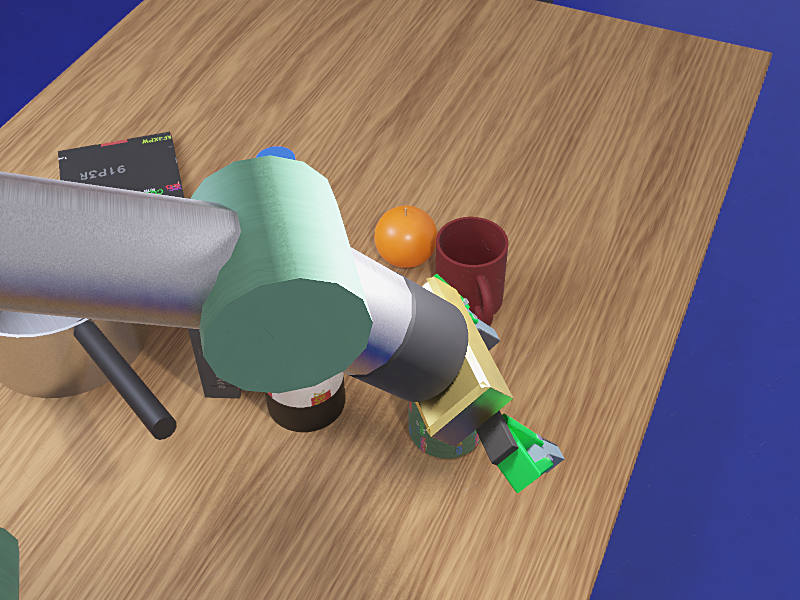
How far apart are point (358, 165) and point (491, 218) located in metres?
0.180

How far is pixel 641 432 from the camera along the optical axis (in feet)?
3.129

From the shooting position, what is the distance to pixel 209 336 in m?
0.459

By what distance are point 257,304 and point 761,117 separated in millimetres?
2455

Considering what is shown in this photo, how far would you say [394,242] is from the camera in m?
1.059

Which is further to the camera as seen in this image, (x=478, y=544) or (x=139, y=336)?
(x=139, y=336)

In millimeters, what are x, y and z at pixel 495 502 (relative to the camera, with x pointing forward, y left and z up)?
(904, -85, -181)

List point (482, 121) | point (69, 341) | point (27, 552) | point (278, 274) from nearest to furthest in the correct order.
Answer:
point (278, 274) → point (27, 552) → point (69, 341) → point (482, 121)

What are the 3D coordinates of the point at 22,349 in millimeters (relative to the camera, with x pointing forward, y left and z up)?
(928, 346, -45)

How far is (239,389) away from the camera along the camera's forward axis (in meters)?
0.979

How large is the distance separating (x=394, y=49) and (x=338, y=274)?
0.977 metres

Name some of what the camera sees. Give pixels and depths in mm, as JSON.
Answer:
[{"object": "mug", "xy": [474, 250], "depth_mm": 1067}]

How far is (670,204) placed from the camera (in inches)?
45.90

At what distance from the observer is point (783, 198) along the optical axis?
243.0 centimetres

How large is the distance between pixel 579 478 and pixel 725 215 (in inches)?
64.22

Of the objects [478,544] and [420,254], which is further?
[420,254]

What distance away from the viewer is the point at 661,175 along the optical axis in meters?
1.200

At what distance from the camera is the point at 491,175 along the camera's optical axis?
47.35 inches
